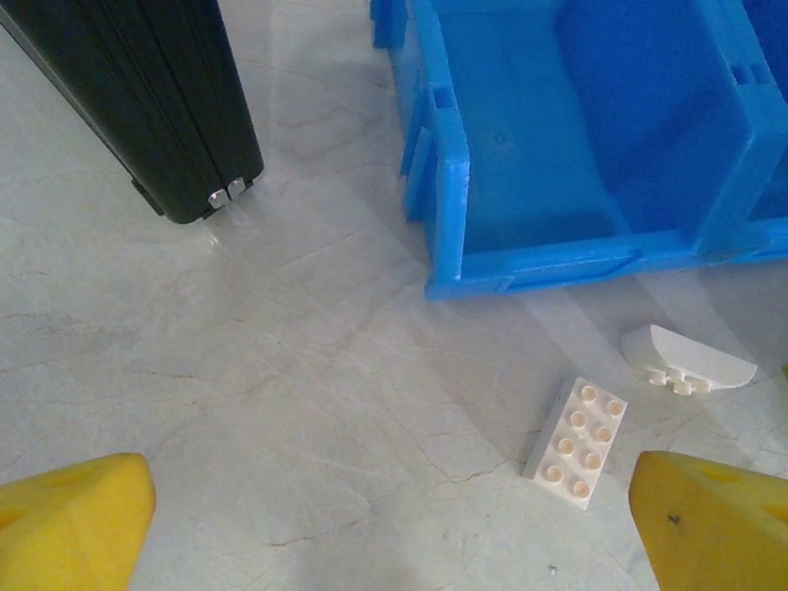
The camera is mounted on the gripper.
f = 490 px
Prompt: Which side border of the image, left or right, has less space between it and the white lego at column 568, row 458?
Options: right | left
Response: right

Prompt: In photo terms, if a rope tied to the white lego at column 568, row 458 is pulled leftwards, does the white lego at column 568, row 458 move away from the centre or toward the centre?
Options: toward the centre | away from the centre
Response: toward the centre

